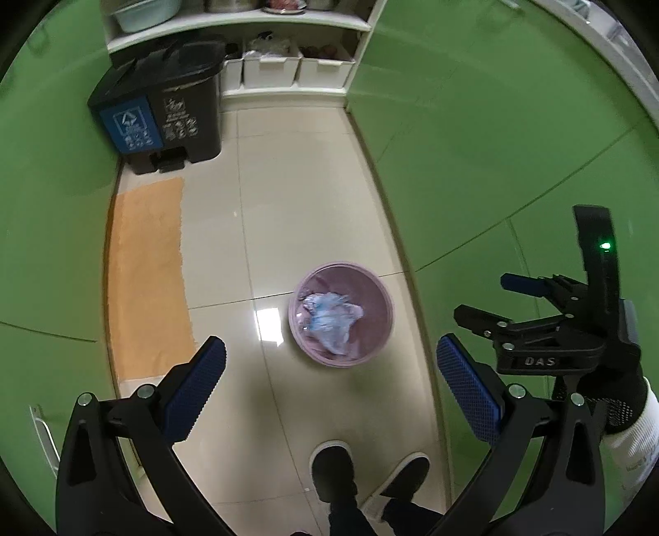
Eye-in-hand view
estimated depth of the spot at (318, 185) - 31.8 in
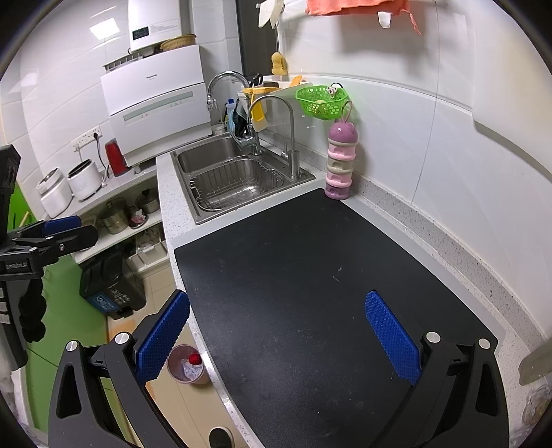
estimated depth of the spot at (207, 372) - 10.9 in
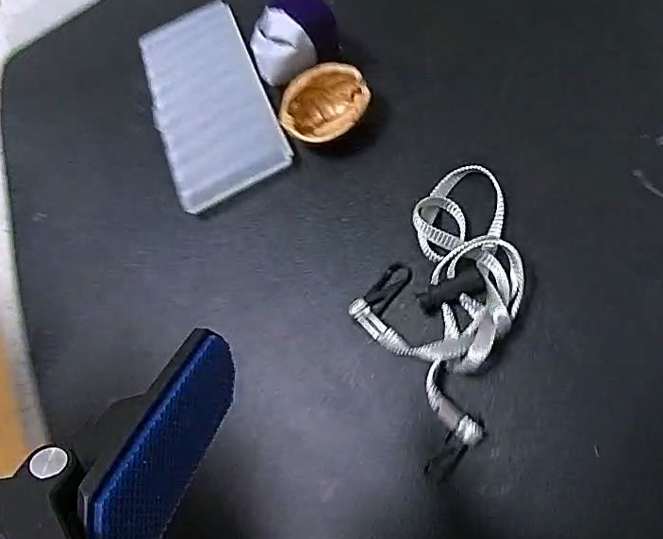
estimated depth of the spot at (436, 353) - 7.5 in
